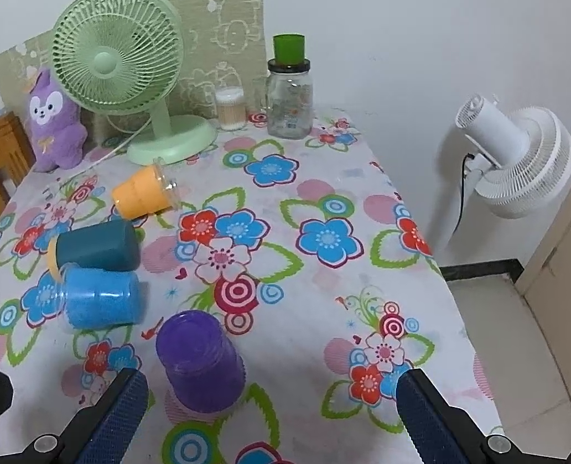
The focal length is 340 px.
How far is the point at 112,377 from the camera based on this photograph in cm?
28.4

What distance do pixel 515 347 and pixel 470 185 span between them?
780 mm

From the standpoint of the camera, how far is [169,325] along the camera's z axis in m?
0.241

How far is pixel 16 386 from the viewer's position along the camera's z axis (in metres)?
0.264

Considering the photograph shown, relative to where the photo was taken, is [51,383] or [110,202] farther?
[110,202]

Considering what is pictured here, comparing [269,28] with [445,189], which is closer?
[269,28]

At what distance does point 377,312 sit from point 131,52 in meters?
0.454

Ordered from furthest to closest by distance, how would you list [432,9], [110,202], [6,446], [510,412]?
[510,412], [432,9], [110,202], [6,446]

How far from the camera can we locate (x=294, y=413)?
26.3cm

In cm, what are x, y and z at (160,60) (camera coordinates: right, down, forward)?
(-16.9, -24.8, 41.3)

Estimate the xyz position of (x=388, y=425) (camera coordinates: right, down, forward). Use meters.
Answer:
(0.092, 0.164, 0.252)

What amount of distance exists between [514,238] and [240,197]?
1199mm

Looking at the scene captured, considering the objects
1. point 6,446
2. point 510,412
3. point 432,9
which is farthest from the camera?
point 510,412

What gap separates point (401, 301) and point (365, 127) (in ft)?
1.746

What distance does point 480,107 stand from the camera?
58.3 centimetres

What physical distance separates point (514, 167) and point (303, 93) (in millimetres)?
471

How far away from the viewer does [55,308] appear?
0.345 meters

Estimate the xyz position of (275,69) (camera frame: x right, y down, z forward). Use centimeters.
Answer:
(-1.4, -27.4, 52.6)

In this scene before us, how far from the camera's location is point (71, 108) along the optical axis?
0.546 m

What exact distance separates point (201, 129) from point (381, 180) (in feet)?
1.107

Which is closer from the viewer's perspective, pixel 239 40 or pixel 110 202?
pixel 110 202

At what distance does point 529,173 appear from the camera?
0.561 metres

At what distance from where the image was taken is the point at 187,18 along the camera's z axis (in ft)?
1.789
